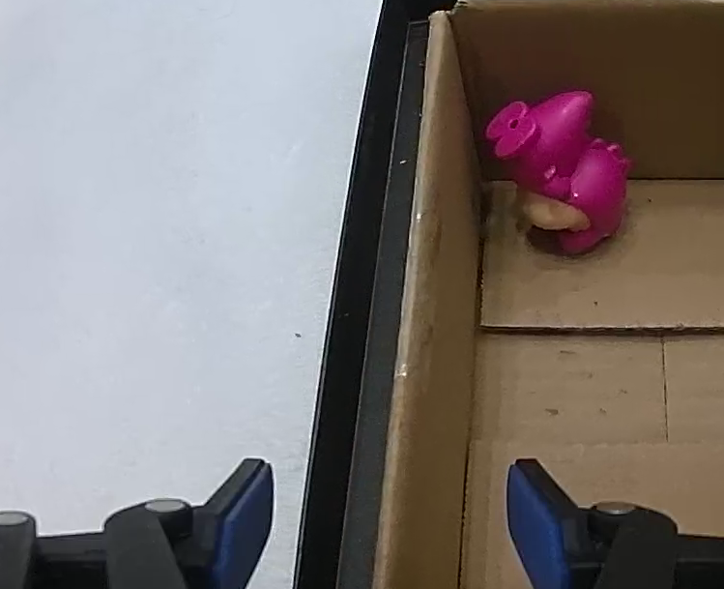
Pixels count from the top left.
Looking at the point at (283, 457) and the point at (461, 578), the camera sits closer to the point at (461, 578).
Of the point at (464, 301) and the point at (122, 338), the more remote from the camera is the point at (122, 338).
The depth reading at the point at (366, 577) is 24 centimeters.
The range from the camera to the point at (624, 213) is 27 centimeters.
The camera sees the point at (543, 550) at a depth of 10 centimeters.
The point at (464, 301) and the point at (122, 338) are 18 centimeters apart.
